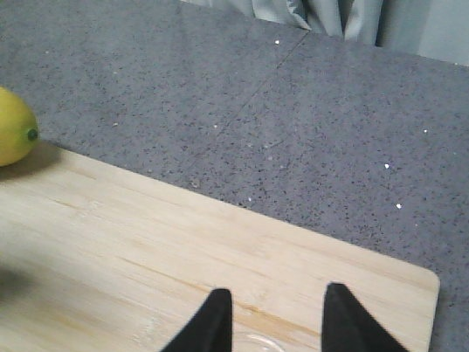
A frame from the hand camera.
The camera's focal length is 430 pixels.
Prompt: Left or right: which way must the jaws travel to line up with the lemon located at (18,121)? Tell me briefly.
Response: Left, that's it.

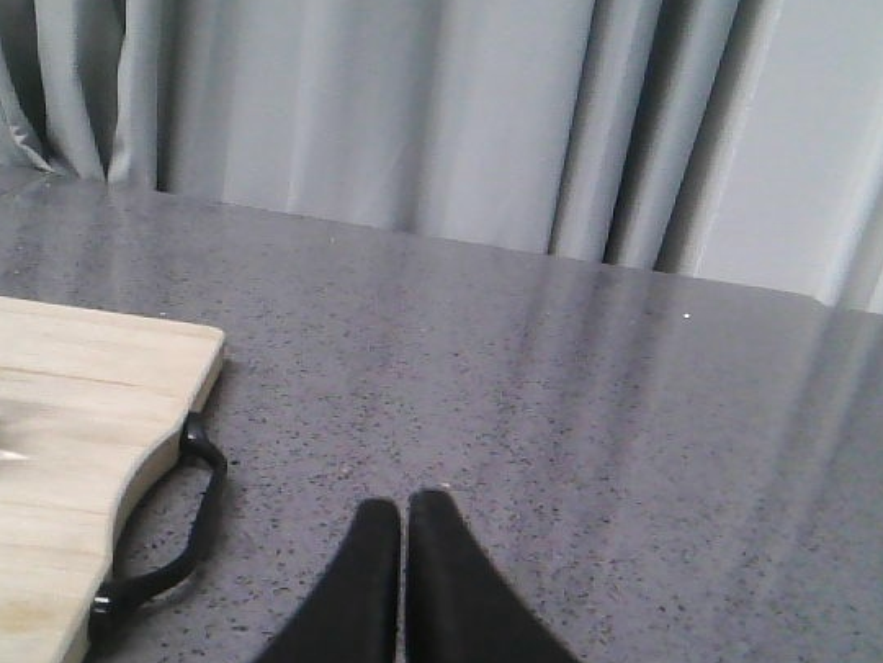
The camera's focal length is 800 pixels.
Prompt: Left or right: which way must the jaws travel to line up with the black loop handle located at (120,596)? Tell me briefly.
Response: Left, that's it.

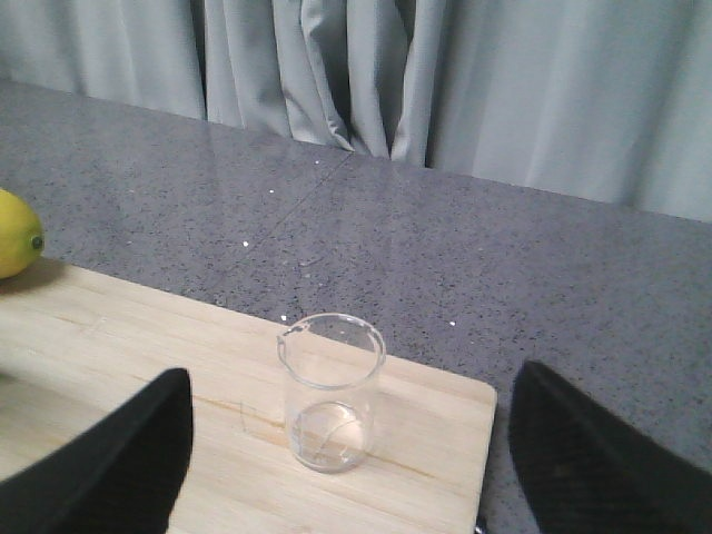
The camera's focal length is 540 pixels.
Prompt: Left or right: which way must the jaws travel to line up with the lemon located at (20,227)? Tell me briefly.
Response: Left, that's it.

